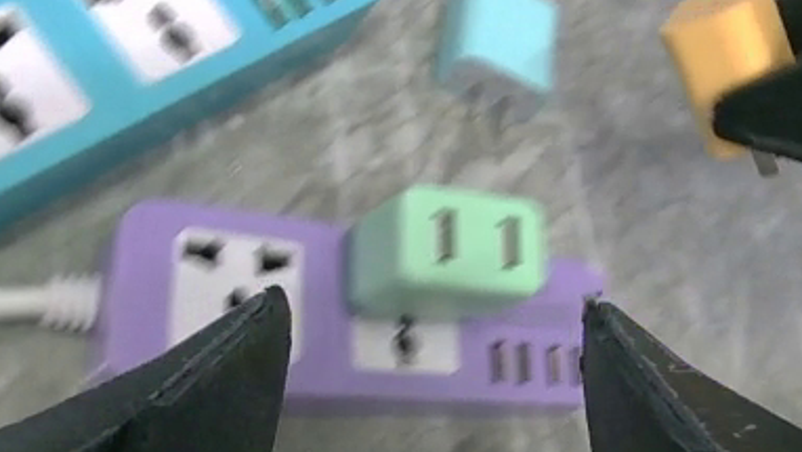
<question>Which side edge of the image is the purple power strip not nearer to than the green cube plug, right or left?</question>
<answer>right</answer>
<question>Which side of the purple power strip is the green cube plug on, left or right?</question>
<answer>right</answer>
